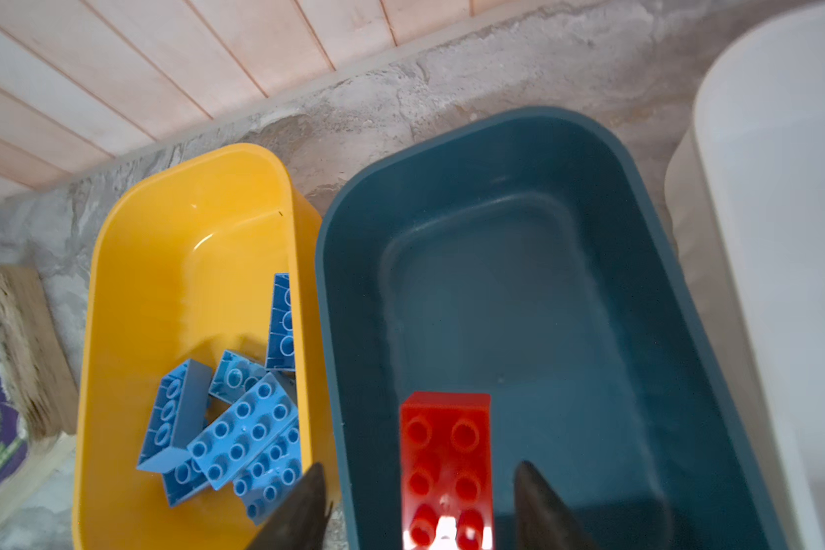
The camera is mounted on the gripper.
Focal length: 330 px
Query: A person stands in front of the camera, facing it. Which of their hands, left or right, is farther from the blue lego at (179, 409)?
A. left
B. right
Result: A. left
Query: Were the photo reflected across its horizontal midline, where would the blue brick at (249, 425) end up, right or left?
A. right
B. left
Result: B. left
